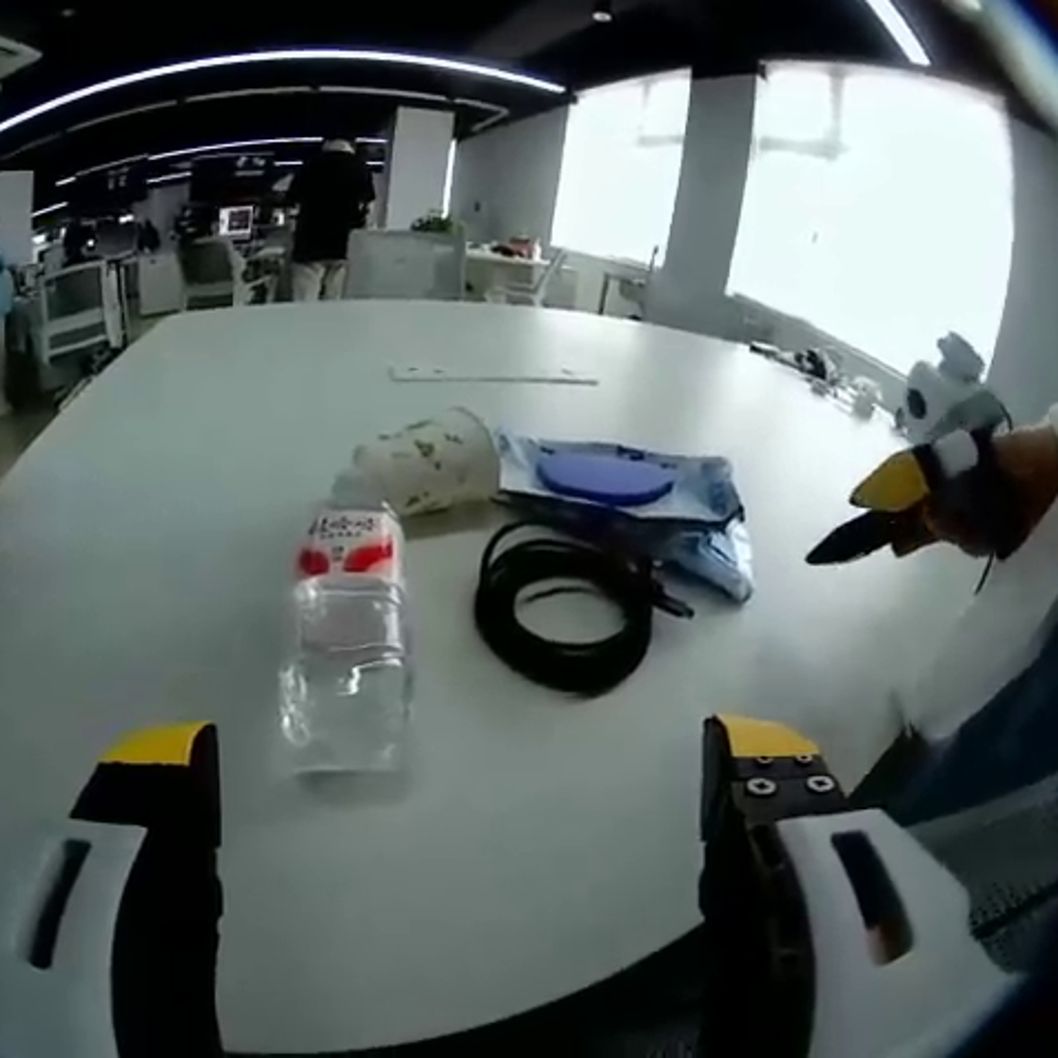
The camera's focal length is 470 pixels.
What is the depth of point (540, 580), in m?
0.282
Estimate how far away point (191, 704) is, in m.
0.183
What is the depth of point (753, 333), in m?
2.224
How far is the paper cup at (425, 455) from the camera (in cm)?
30.6
